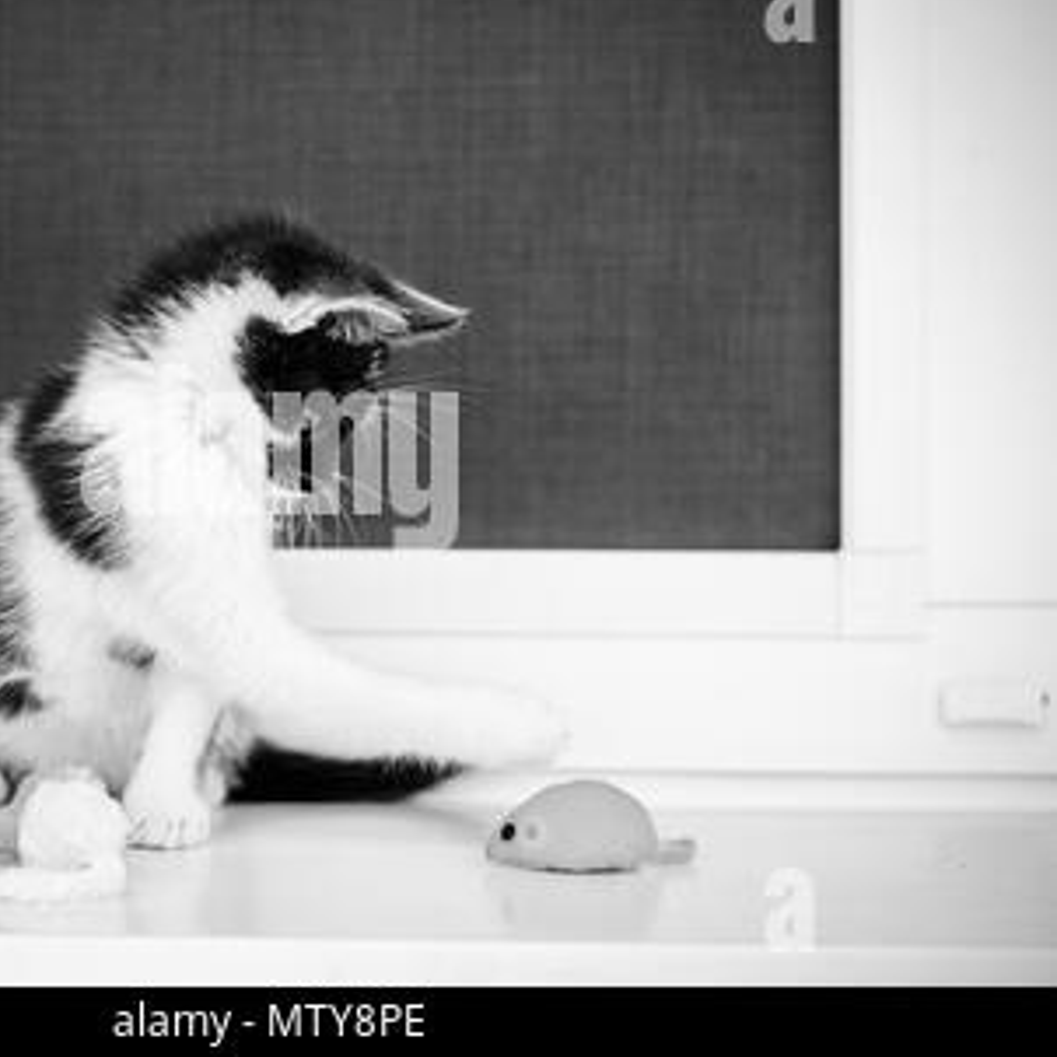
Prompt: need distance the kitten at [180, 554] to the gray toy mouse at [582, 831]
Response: 14.5 cm

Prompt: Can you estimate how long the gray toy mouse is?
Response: 5.8 cm

